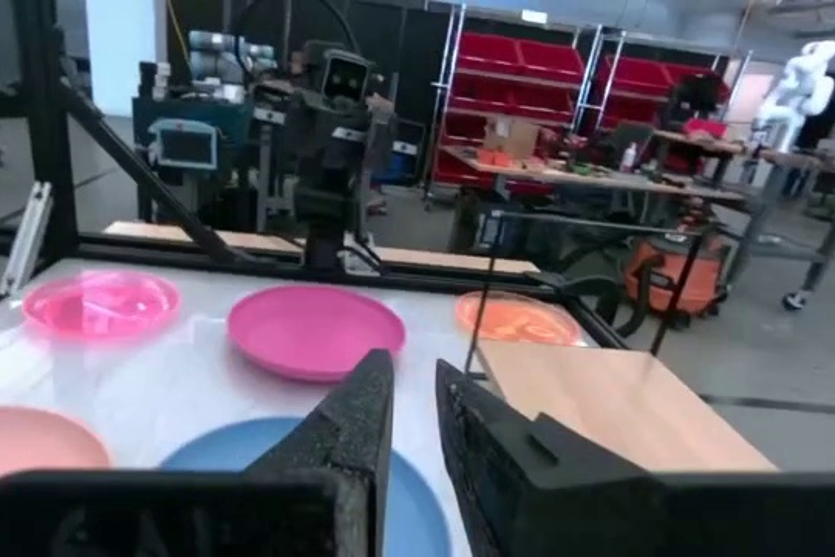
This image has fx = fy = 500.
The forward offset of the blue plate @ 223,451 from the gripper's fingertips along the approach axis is 18.7cm.
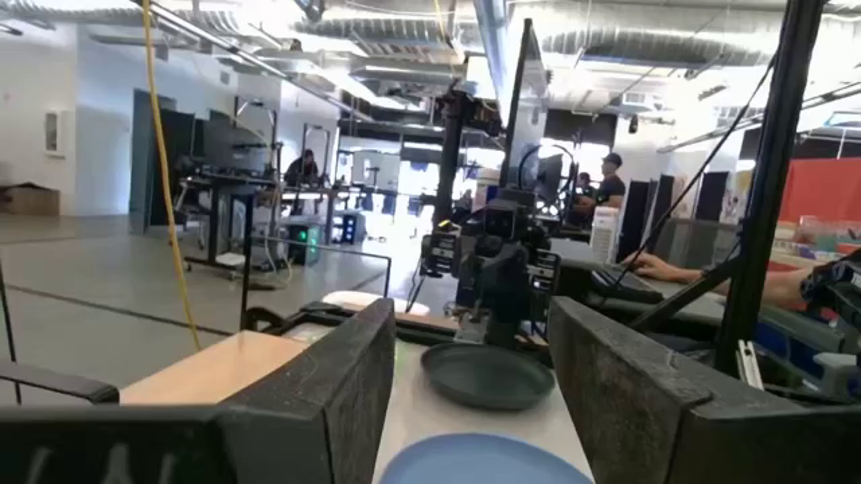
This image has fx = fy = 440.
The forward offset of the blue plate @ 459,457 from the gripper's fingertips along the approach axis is 23.7cm.
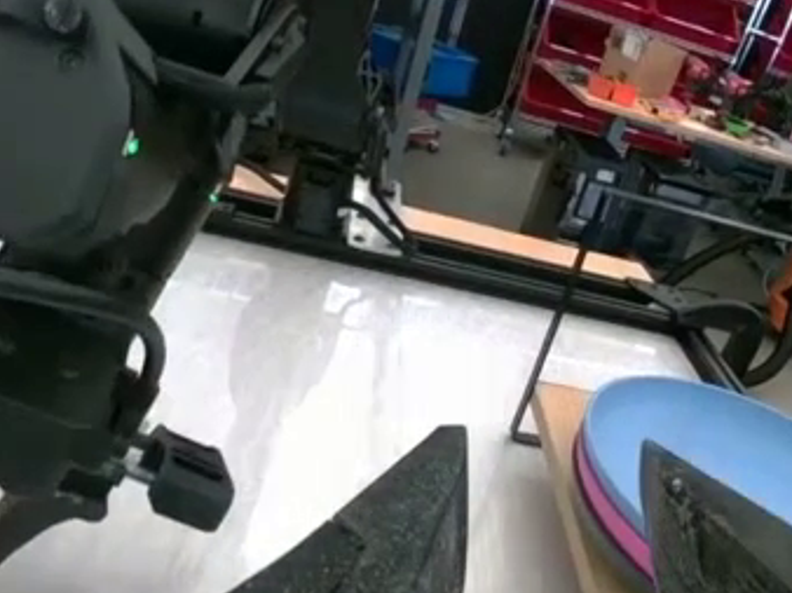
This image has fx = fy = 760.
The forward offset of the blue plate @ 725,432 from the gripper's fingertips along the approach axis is 28.1cm.
